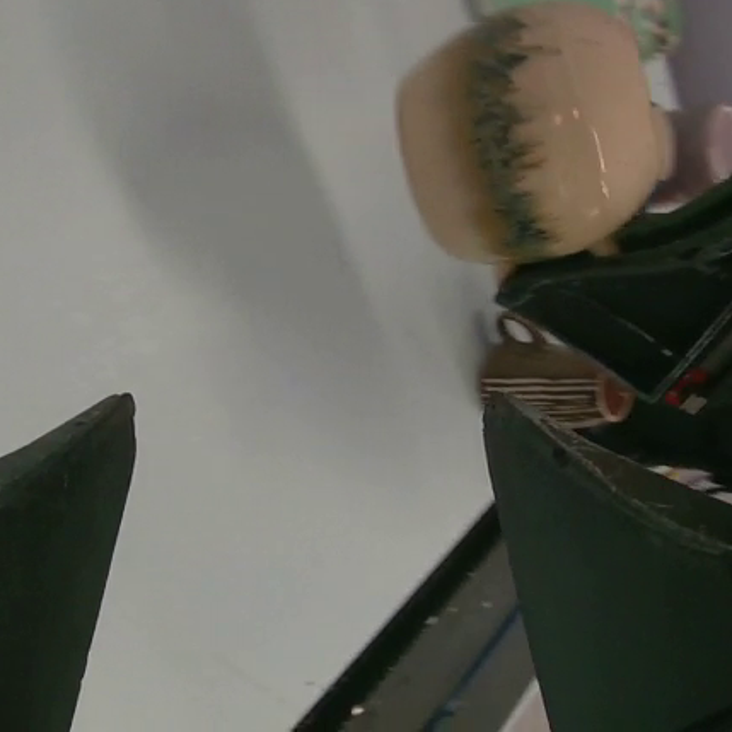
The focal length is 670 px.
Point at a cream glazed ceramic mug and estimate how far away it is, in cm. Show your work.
Position in the image: (536, 139)
Endpoints: (517, 8), (552, 257)
Apparent size = √((552 - 517)² + (257 - 8)²) = 251 px
Physical size ≈ 9.3 cm
Depth = focal length · physical size / apparent size = 670 · 9.3 / 251 = 24.8 cm
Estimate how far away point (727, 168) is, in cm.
56.2
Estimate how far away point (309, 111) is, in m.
0.40
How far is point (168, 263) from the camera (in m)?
0.34
